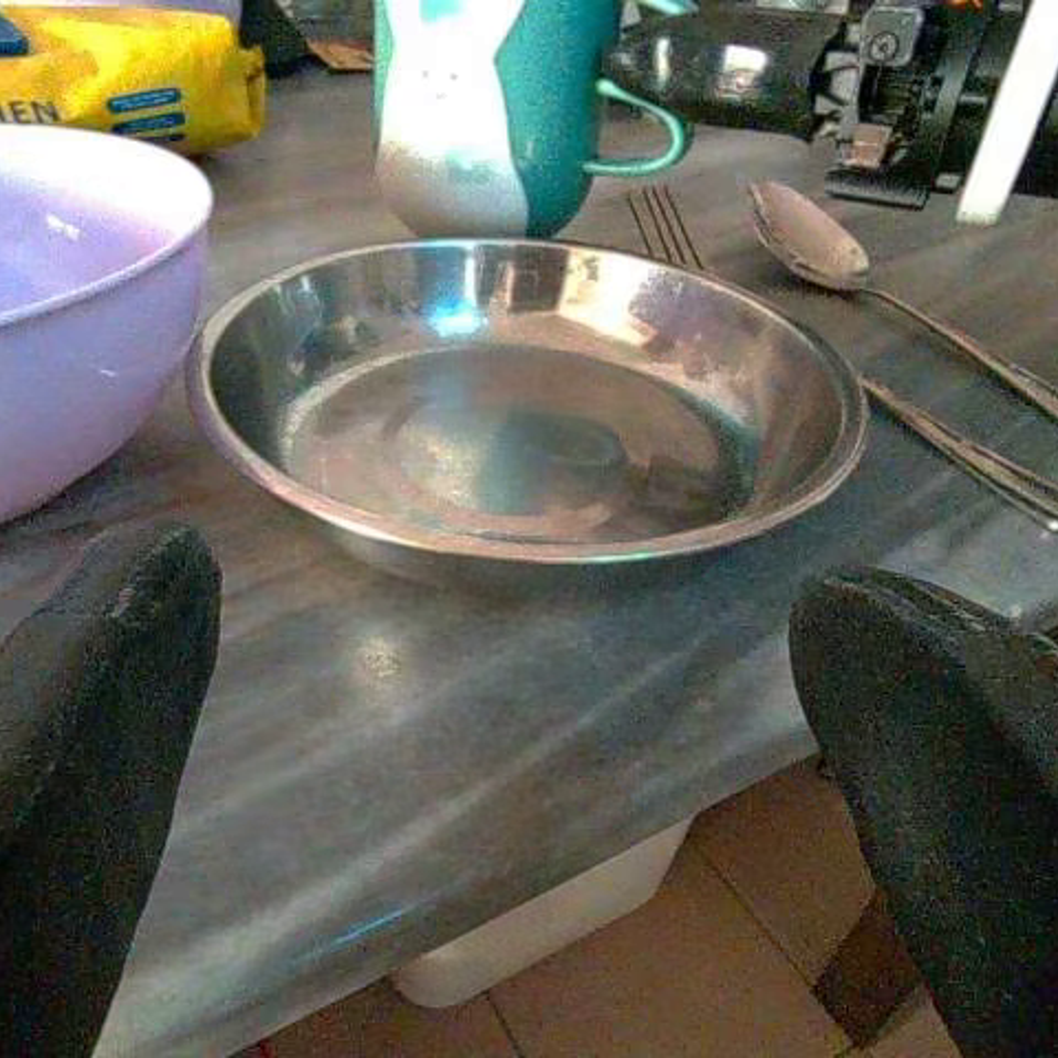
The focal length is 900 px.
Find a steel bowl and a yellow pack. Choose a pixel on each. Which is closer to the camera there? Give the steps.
Steel bowl: pixel (503, 413), depth ≈ 23.8 cm
Yellow pack: pixel (168, 78), depth ≈ 37.0 cm
Depths: 23.8 < 37.0
Closer: steel bowl
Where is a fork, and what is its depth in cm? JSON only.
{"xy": [1021, 494], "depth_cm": 22.2}
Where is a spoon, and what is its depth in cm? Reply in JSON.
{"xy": [816, 247], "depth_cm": 33.5}
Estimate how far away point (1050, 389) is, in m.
0.27
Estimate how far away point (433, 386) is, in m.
0.24
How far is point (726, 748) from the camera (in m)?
0.16
